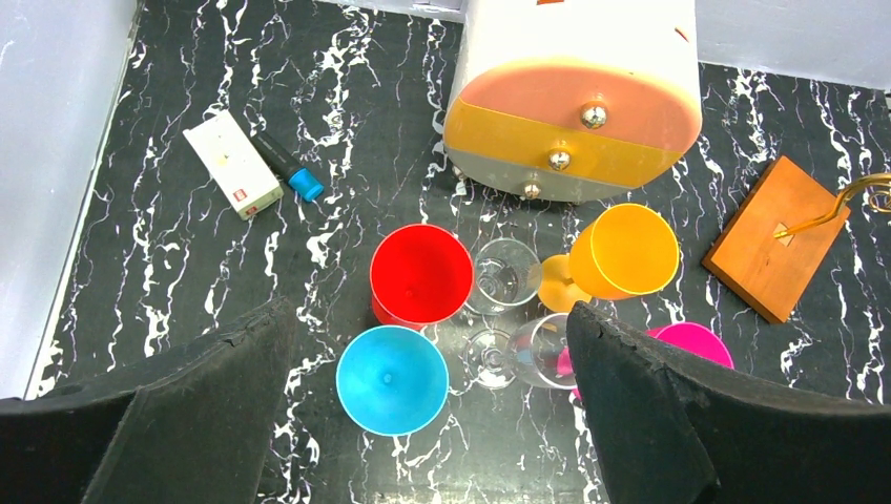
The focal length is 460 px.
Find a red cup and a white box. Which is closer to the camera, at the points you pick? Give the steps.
Red cup: pixel (421, 263), depth ≈ 42.9 cm
White box: pixel (243, 175), depth ≈ 50.0 cm
Comparison: 42.9 < 50.0
Answer: red cup
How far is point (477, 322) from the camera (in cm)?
53.1
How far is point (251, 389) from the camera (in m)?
0.114
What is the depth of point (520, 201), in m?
0.578
